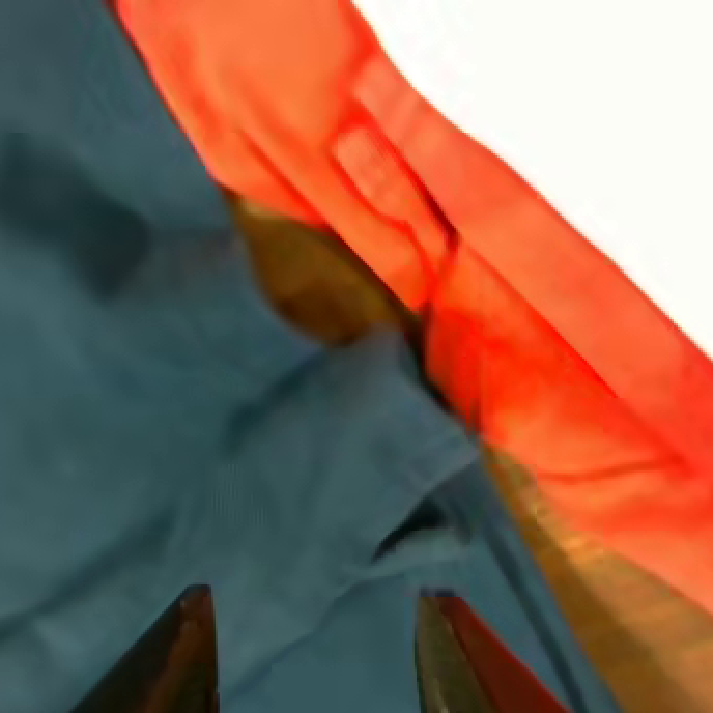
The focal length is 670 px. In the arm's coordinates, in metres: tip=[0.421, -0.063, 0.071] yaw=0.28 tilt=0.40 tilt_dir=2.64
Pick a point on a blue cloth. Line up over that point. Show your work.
Blue cloth: pixel (17, 432)
Spot straight below the gripper: (425, 463)
Gap right in the image ≈ -0.129 m
Gap up in the image ≈ -0.001 m
Image right, in the arm's axes = (cos(yaw), sin(yaw)) = (cos(0.28), sin(0.28)) = (0.961, 0.276)
Image up, in the arm's axes = (-sin(yaw), cos(yaw)) = (-0.276, 0.961)
Move = gap right * image right + gap up * image up = -0.129 * (0.961, 0.276) + (-0.001) * (-0.276, 0.961) = (-0.124, -0.037) m
Target = tip + move = (0.421, -0.063) + (-0.124, -0.037) = (0.297, -0.100) m
Distance to move = sqrt((-0.124)^2 + (-0.037)^2) = 0.129 m
Already lined up (within 0.02 m)? 0.129 >= 0.02, so no
